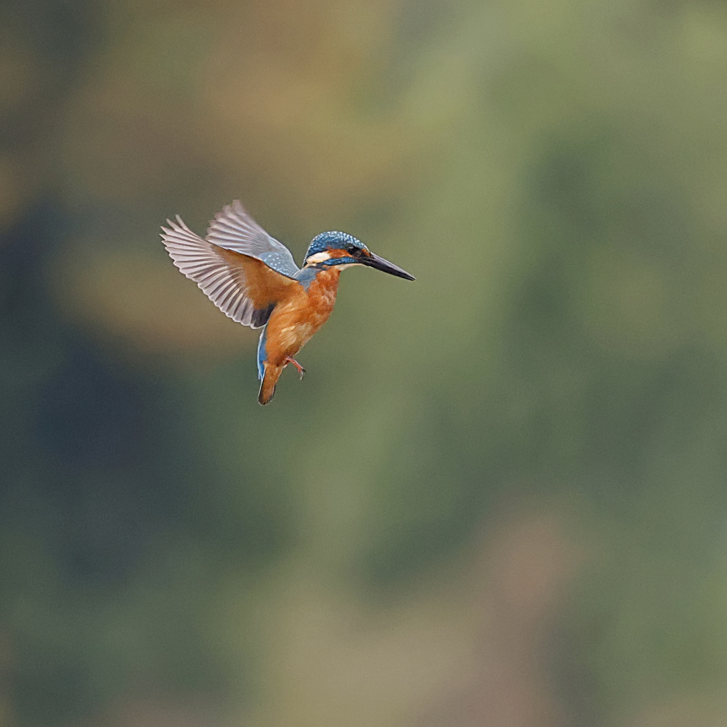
Input: Find the depth of the bird seen at (x=267, y=282).
Output: 1.026 meters
Input: Tell me the distance from the camera to the spot at (x=254, y=308).
Output: 1.040 meters
Input: how far away is the spot at (x=242, y=283) from the camera in this shot
Output: 1.033 meters
Input: Find the depth of the spot at (x=324, y=253).
Output: 0.997 meters
